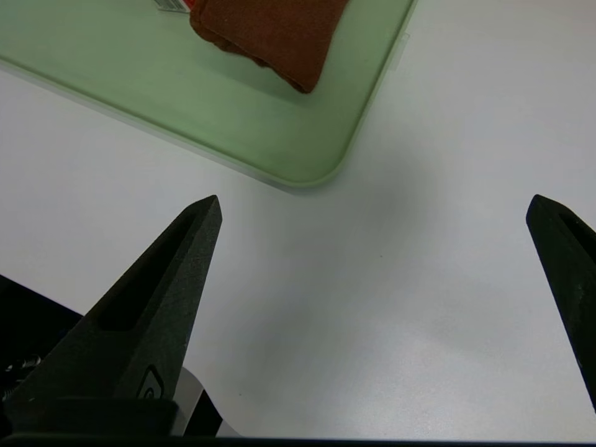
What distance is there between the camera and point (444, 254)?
0.267m

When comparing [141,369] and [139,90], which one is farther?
[139,90]

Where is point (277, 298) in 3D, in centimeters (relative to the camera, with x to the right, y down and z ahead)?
(-1.3, 5.2, 28.1)

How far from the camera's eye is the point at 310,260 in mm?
281

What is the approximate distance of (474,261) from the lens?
10.37 inches

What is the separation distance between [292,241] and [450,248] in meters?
0.110

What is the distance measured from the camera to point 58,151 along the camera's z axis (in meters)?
0.321

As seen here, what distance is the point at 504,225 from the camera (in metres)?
0.263

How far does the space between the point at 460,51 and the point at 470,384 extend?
0.234 meters

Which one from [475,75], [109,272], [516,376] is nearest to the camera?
[516,376]

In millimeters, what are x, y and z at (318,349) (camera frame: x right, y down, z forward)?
(15, 86, 272)

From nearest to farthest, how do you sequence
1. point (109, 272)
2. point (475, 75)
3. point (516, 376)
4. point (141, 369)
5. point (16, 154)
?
point (141, 369) < point (516, 376) < point (475, 75) < point (109, 272) < point (16, 154)

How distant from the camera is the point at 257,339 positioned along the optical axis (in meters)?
0.280

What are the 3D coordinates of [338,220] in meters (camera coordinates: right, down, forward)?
(0.029, -0.002, 0.282)

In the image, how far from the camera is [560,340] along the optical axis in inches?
9.76

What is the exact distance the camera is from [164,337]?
0.274 feet

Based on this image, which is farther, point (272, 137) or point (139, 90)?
point (139, 90)

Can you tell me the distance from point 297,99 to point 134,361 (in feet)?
0.835

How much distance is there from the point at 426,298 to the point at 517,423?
98 mm

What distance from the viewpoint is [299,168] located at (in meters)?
0.290

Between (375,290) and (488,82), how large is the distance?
0.170m

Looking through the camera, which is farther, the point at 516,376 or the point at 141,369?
the point at 516,376

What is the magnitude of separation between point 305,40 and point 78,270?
22.8cm
